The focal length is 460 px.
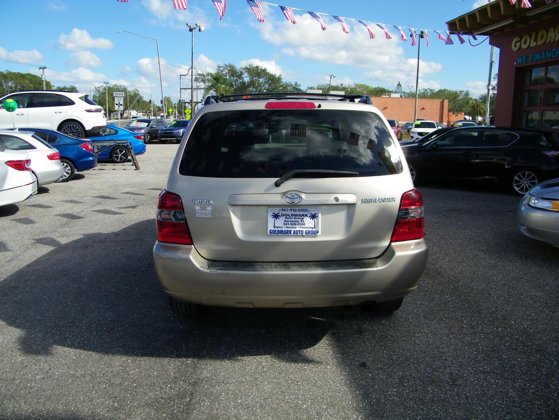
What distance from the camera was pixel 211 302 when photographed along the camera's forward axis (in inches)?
123

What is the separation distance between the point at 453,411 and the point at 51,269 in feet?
14.5

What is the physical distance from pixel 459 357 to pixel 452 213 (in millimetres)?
5352

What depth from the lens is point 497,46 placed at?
1581 cm

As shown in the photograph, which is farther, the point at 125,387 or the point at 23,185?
the point at 23,185

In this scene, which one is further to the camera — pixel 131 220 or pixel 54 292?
pixel 131 220

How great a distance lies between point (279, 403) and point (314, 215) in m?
1.18

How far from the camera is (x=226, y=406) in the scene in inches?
106

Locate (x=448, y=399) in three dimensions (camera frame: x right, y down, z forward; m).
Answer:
(1.01, 1.13, 2.73)

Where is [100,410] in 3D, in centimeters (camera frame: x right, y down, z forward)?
(-104, 116, 265)

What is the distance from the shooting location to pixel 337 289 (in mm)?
3029

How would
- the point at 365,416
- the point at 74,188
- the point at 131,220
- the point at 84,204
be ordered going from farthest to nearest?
the point at 74,188, the point at 84,204, the point at 131,220, the point at 365,416

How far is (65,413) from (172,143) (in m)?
30.4

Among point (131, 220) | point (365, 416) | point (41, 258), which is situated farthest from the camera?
point (131, 220)

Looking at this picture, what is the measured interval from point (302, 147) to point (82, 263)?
346 centimetres

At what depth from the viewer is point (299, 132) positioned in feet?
10.5

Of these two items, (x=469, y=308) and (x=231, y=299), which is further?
(x=469, y=308)

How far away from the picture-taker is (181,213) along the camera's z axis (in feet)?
10.0

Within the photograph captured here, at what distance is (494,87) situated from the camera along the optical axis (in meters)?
62.6

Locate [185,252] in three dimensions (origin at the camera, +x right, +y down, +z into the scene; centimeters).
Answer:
(-63, 29, 306)

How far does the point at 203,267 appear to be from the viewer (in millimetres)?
3035

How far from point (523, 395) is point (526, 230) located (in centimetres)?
342

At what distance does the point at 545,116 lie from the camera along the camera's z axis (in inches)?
547
